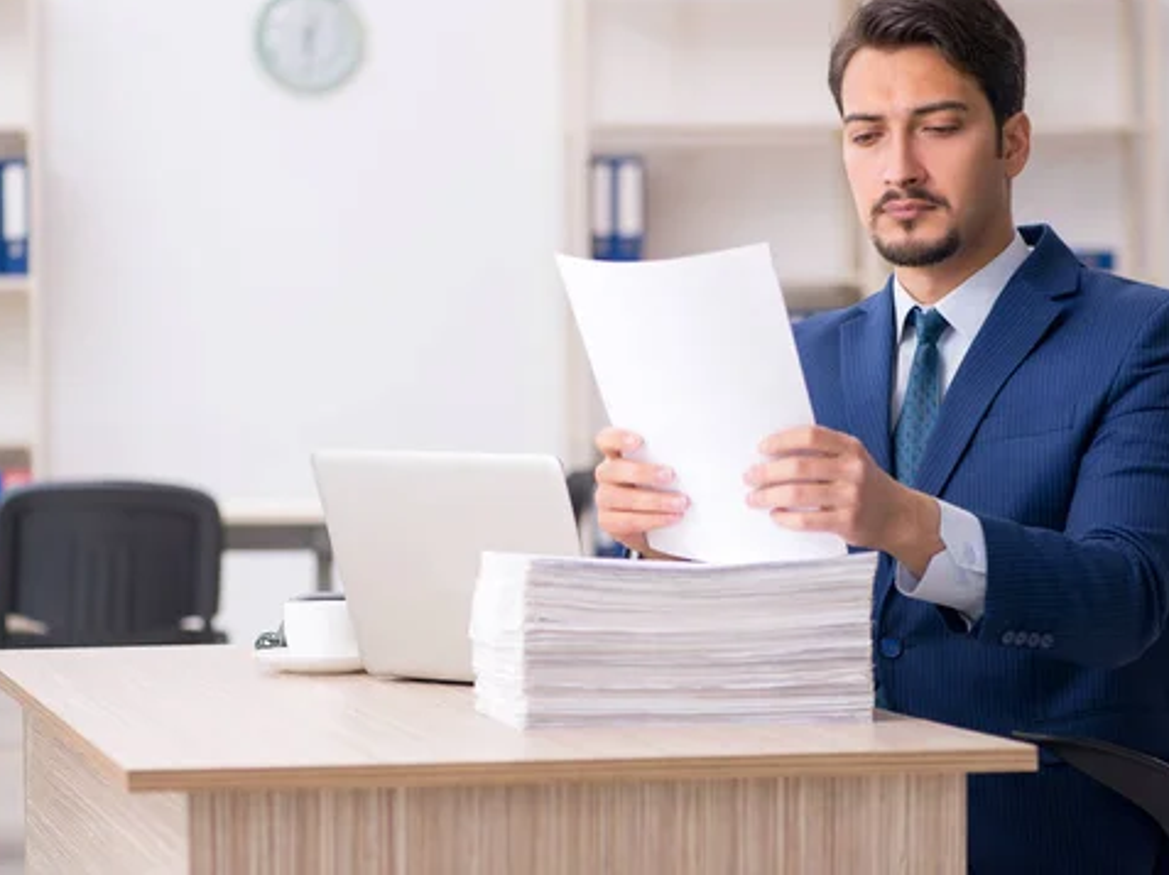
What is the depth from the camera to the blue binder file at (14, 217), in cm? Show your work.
Edges: (13, 160), (15, 274)
Physical size across the view ≈ 31.7 cm
Apparent size = √((15 − 13)² + (274 − 160)²) = 114 px
Focal length ≈ 2260 px
Distance from the camera = focal length × physical size ÷ apparent size = 2260 × 31.7 ÷ 114 = 628.4 cm
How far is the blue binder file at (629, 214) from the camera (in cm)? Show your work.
Edges: (630, 156), (629, 260)
Physical size across the view ≈ 30.0 cm
Apparent size = √((630 − 629)² + (260 − 156)²) = 104 px
Distance from the camera = focal length × physical size ÷ apparent size = 2260 × 30.0 ÷ 104 = 651.9 cm
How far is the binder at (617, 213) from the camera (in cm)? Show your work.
Edges: (617, 155), (617, 260)
Physical size across the view ≈ 30.3 cm
Apparent size = 260 − 155 = 105 px
Distance from the camera = focal length × physical size ÷ apparent size = 2260 × 30.3 ÷ 105 = 652.2 cm
